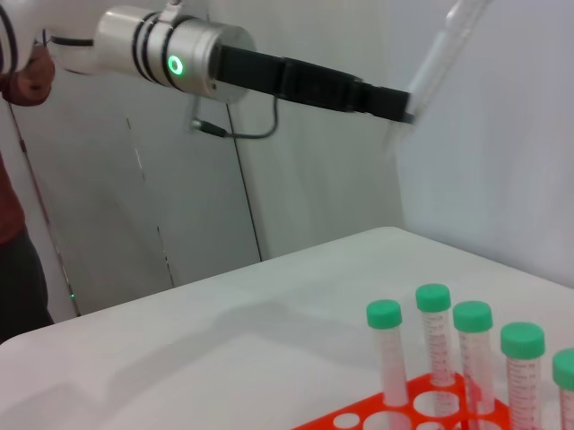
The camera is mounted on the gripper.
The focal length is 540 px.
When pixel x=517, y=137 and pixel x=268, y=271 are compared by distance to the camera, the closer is pixel x=517, y=137.
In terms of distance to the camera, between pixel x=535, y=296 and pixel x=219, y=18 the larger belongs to pixel x=219, y=18.
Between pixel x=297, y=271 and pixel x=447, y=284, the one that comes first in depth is pixel x=447, y=284.
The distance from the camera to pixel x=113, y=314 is 689 mm.
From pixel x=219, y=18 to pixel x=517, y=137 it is 1199 mm.
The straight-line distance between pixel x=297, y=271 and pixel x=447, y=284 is 206 mm.
